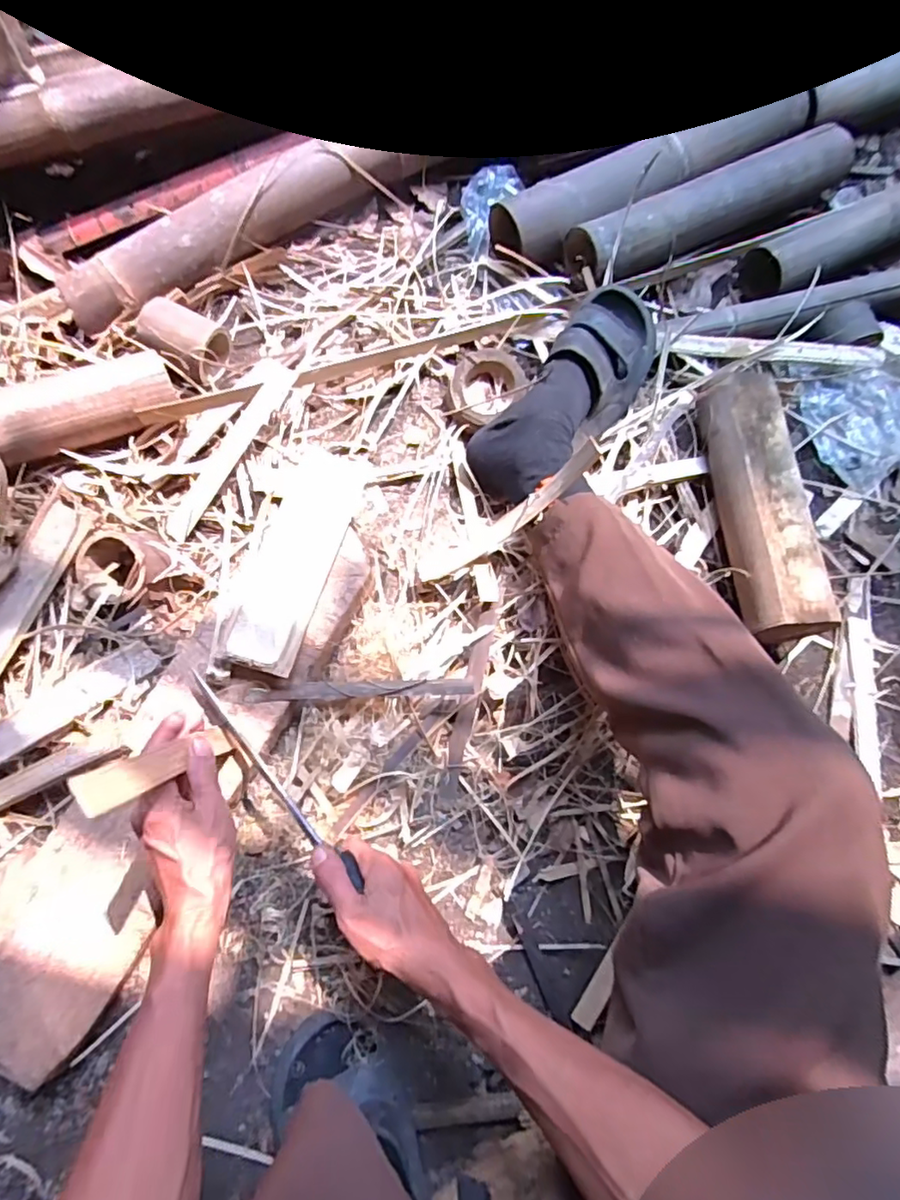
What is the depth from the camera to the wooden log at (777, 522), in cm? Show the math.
Edges: (721, 372), (796, 639)
Actual size across the view ≈ 29.1 cm
Size in pixels = √((796 - 721)² + (639 - 372)²) = 277 px
Focal length ≈ 590 px
Depth = focal length · actual size / size in pixels = 590 · 29.1 / 277 = 62.0 cm
